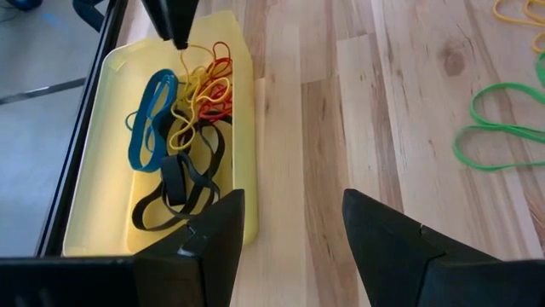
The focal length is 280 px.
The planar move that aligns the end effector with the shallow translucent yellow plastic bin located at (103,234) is 0.200 m left and 0.130 m down.
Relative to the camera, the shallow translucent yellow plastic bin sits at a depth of 0.303 m.
